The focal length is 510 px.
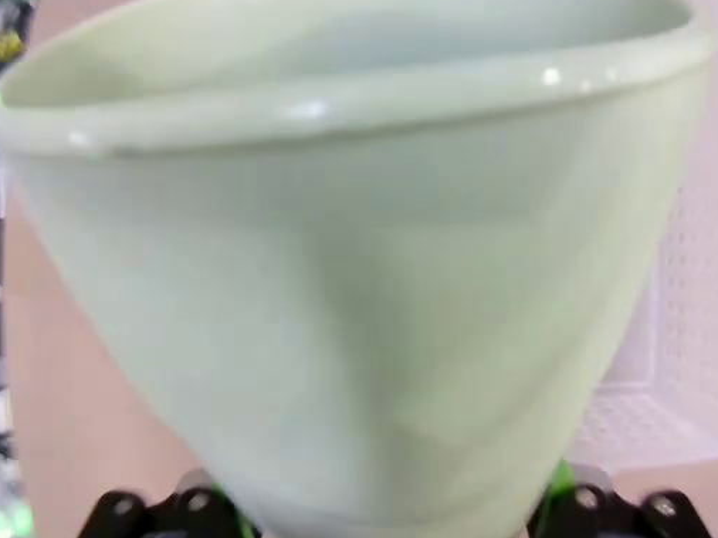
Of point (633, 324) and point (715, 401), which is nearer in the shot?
point (715, 401)

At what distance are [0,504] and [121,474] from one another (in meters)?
0.364

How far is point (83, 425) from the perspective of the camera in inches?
11.60

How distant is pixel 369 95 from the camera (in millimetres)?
41

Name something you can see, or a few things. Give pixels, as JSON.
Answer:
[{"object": "basket", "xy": [705, 270]}]

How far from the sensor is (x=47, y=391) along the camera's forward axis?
0.299 metres

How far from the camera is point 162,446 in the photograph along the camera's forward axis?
11.25 inches

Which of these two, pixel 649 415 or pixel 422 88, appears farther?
pixel 649 415

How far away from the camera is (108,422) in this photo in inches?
11.48

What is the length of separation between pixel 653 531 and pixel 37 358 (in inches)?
13.91

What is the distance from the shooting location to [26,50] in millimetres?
304

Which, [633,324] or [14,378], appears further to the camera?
[14,378]

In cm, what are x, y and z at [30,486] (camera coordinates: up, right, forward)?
(-15.9, -24.7, 30.5)

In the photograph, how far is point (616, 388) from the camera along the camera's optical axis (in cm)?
24.7

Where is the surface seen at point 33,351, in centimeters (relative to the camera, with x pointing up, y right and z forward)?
(-5.5, -22.3, 30.1)

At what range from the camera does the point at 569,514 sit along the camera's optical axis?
86 mm

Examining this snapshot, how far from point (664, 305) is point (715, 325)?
6.0cm

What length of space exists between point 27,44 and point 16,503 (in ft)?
1.628
